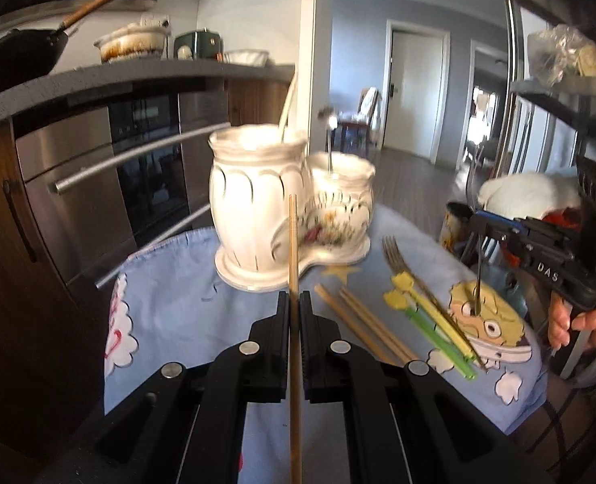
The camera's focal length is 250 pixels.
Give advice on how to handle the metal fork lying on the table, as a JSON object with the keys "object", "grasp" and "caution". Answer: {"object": "metal fork", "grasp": "Close the jaws across the middle of the handle and lift it gently.", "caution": "Keep away from the tines and avoid catching the cloth or the items lying beside it."}
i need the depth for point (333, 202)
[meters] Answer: 0.229 m
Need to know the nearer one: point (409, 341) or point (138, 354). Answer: point (138, 354)
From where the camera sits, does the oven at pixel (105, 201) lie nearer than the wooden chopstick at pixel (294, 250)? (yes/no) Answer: no
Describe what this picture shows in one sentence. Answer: A black gripper holds a thin wooden stick over a table with a blue patterned cloth, where a white ceramic utensil holder, a fork and other utensils sit, with a kitchen counter and oven behind and a second gripper held by a hand at the right.
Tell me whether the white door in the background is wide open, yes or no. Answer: No, it looks closed.
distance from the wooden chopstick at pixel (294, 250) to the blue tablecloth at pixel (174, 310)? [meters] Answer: 0.147 m
